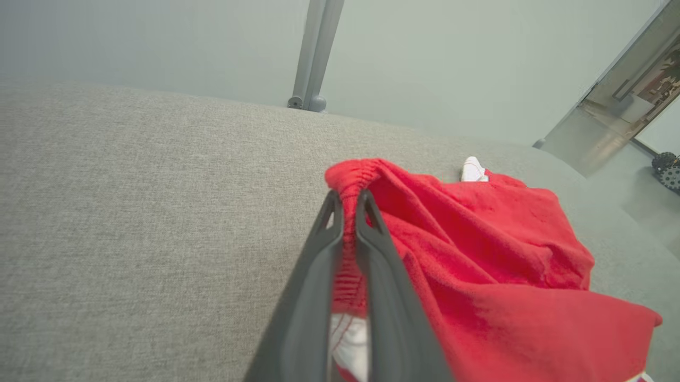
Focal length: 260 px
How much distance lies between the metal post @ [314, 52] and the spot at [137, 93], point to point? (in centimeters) 41
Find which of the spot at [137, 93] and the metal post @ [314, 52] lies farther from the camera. metal post @ [314, 52]
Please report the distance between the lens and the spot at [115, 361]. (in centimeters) 11
